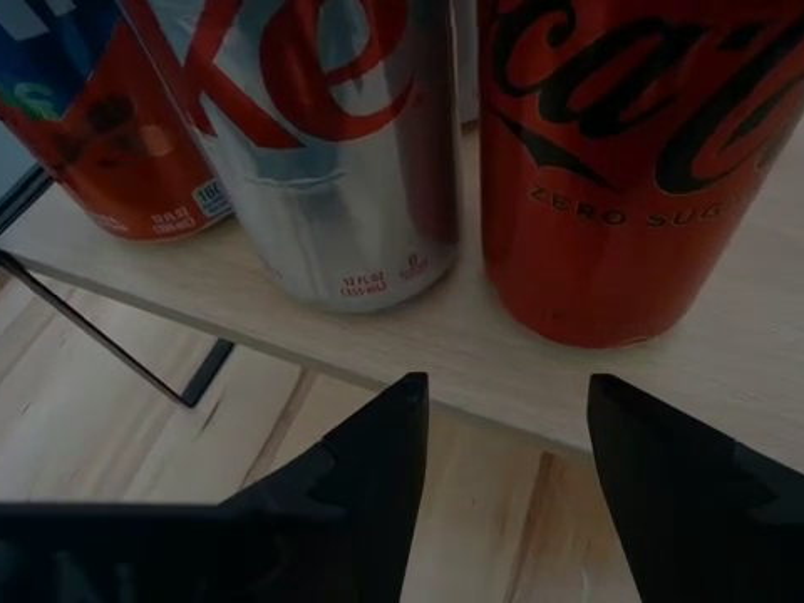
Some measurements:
Q1. When passing the Diet Coke can at (309, 81) over to the red can at (647, 92), does the object travel rightward in the photo? Format: JSON
A1. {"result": "yes"}

Q2. If you extend the line from the Diet Coke can at (309, 81) through the red can at (647, 92) beyond the red can at (647, 92), does it keep heading right or left horizontally? Format: JSON
A2. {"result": "right"}

